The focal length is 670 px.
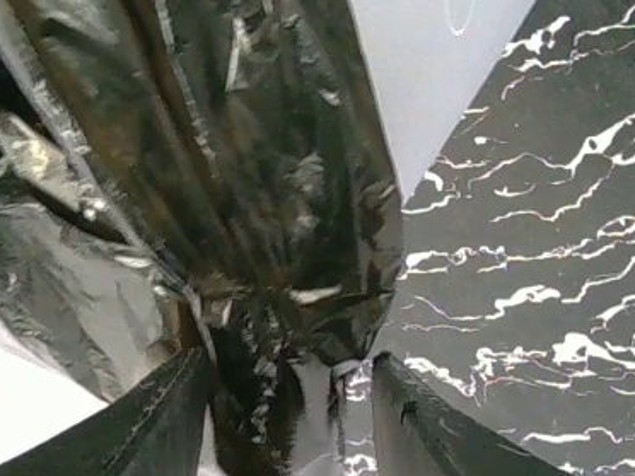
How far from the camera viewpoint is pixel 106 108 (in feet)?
0.32

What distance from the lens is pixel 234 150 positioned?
10.8cm

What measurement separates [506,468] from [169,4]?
0.08 m

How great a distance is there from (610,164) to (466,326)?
0.621 ft

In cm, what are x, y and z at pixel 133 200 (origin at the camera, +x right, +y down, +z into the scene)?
(-2.9, -0.6, 10.6)

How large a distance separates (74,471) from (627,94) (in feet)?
1.15

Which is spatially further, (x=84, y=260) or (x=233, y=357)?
(x=84, y=260)

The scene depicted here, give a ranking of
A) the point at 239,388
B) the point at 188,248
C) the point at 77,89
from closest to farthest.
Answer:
1. the point at 77,89
2. the point at 188,248
3. the point at 239,388

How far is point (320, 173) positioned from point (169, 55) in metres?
0.03

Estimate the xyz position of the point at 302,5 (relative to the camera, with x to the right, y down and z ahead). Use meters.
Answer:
(-0.002, -0.034, 0.100)

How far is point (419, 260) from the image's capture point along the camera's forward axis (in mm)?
512

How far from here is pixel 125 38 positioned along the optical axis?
94 mm

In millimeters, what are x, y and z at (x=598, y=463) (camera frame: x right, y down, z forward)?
(231, 185, 542)

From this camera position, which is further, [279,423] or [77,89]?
[279,423]

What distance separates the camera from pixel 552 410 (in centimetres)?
53.3

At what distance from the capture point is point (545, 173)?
0.41 m

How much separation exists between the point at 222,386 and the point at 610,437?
46.7 cm

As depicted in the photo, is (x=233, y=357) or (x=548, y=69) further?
(x=548, y=69)

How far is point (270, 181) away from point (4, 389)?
60.3 centimetres

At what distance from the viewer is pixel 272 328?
12.9 cm

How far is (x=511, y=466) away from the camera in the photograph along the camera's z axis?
0.08 m

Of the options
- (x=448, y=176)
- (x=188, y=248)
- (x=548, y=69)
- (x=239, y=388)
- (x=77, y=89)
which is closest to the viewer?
(x=77, y=89)

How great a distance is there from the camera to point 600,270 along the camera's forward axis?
1.404 feet
